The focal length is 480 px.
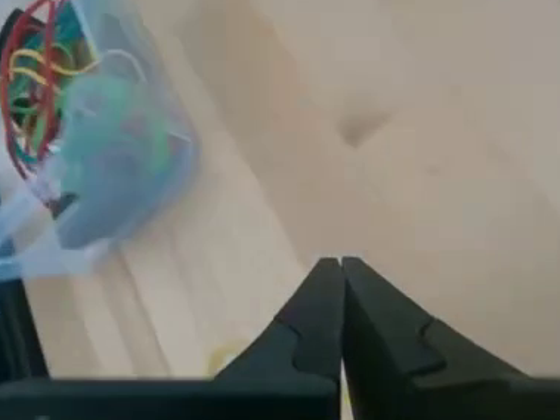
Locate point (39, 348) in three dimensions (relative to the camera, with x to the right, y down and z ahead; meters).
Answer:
(-0.151, 0.087, 0.305)

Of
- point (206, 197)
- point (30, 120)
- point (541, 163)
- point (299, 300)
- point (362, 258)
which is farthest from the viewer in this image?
point (30, 120)

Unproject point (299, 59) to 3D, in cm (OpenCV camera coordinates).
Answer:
(0.9, -7.1, 22.6)

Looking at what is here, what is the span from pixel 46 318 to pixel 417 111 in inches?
10.00

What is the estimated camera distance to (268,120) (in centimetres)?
23.1

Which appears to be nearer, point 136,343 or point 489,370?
point 489,370

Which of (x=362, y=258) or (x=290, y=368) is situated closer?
(x=290, y=368)

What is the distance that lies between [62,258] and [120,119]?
0.10 m

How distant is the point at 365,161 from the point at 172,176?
0.10 metres

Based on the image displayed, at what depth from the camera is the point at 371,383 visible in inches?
3.18

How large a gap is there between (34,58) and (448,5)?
0.710 ft

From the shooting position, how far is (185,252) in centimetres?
24.8

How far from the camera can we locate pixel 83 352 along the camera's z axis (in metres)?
0.28

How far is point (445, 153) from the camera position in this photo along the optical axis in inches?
7.26

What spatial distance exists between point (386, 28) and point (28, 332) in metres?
0.28

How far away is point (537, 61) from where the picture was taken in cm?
17.1

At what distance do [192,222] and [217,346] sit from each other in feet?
0.21

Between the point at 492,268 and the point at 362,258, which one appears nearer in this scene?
the point at 492,268

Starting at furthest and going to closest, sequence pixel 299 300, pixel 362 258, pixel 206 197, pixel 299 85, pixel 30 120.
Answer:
pixel 30 120 > pixel 206 197 > pixel 299 85 > pixel 362 258 > pixel 299 300

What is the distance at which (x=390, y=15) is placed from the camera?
0.668 ft

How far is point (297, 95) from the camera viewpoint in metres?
0.22

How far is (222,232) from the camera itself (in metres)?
0.24

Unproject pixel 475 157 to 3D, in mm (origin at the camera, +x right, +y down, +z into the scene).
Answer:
(74, -20, 179)
